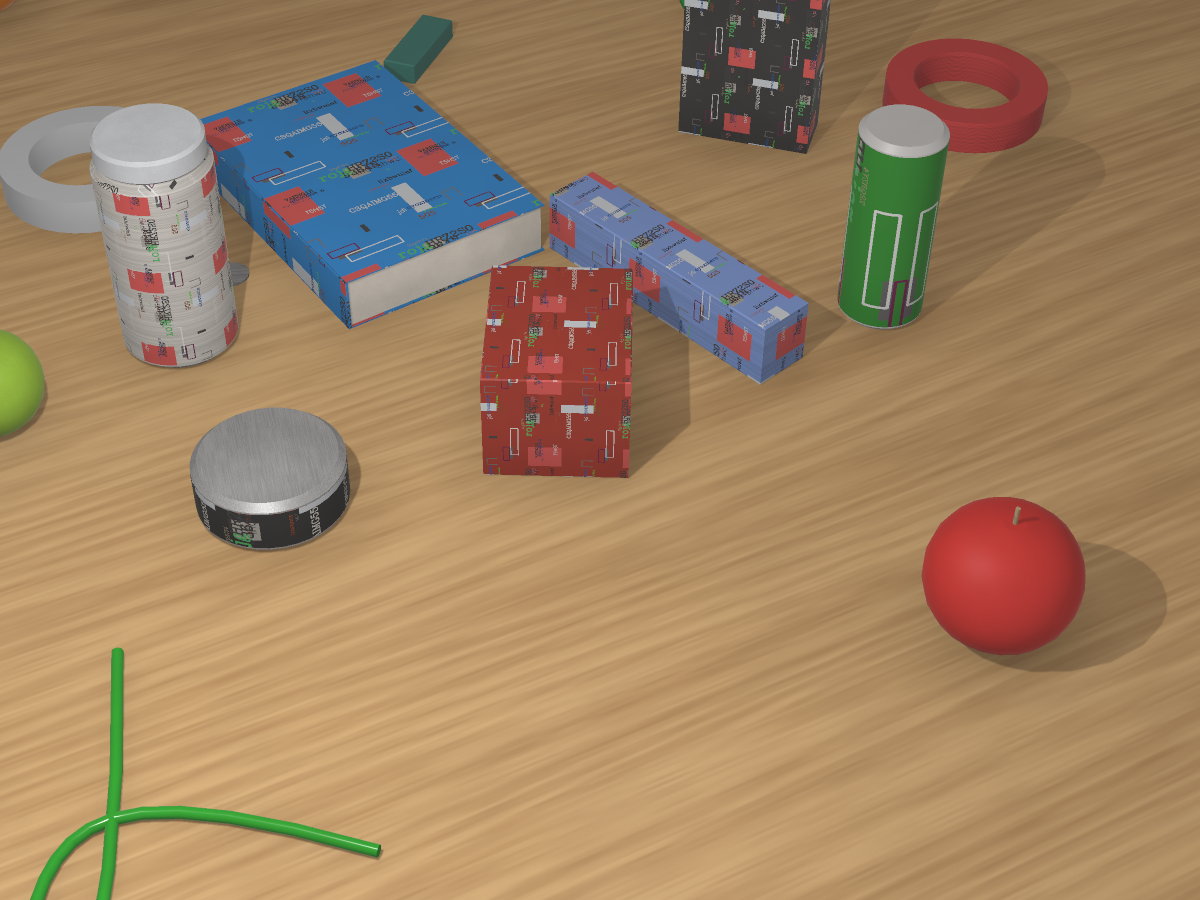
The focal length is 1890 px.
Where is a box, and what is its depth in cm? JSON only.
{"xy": [557, 372], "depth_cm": 102.9}
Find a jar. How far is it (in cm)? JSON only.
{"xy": [163, 234], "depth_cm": 106.5}
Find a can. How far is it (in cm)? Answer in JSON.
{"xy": [270, 478], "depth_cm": 101.6}
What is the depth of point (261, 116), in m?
1.276
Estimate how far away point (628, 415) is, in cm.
103.9
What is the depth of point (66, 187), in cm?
123.3
